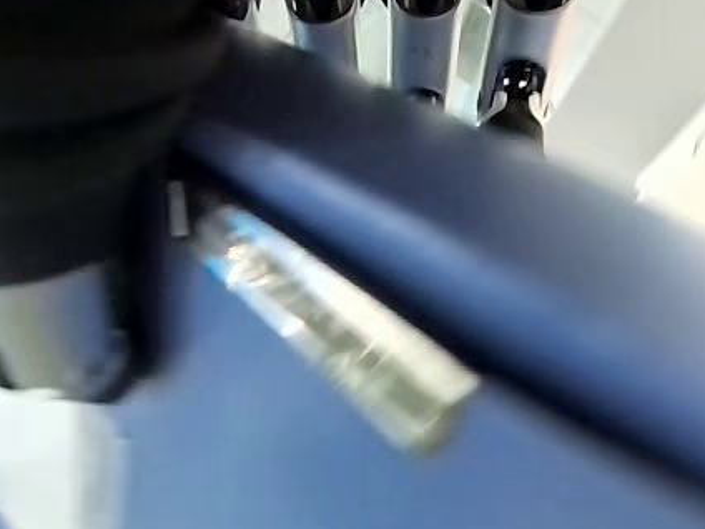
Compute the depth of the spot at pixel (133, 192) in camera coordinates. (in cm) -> Approximately 6.9 centimeters
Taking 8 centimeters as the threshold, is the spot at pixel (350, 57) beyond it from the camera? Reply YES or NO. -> YES
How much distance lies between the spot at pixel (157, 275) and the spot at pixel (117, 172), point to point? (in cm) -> Approximately 1.9 centimeters
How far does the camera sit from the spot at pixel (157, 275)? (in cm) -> Approximately 7.7 centimeters
